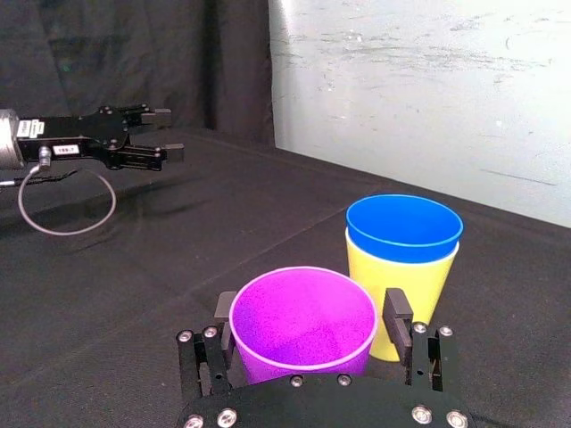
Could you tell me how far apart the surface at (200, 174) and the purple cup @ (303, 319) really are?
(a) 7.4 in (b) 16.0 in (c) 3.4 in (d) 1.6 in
b
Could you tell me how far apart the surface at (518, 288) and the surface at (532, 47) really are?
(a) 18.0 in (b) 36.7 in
a
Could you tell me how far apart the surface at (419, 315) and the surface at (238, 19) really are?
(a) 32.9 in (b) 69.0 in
a
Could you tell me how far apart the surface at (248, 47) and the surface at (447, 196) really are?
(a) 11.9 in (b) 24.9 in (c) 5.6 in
b
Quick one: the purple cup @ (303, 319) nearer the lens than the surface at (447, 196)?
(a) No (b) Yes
b
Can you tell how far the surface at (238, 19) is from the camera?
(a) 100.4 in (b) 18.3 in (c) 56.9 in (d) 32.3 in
d
